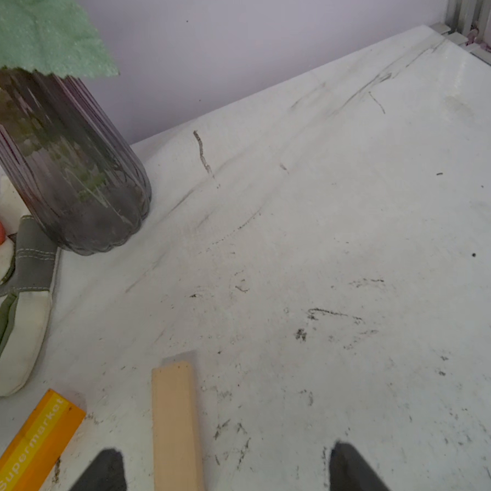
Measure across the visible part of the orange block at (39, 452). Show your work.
Actual size ≈ 3.1 cm
Opposite edges: (15, 437), (55, 463)
Apparent size = √((55 - 15)² + (463 - 437)²) = 48 px
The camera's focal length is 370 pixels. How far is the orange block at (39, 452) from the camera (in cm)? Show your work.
Distance = focal length × actual size / apparent size = 370 × 3.1 / 48 = 23.9 cm
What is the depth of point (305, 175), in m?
0.323
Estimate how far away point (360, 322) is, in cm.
23.7
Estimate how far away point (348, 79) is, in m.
0.385
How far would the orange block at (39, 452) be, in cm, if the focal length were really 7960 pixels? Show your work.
Distance = focal length × actual size / apparent size = 7960 × 3.1 / 48 = 514.1 cm
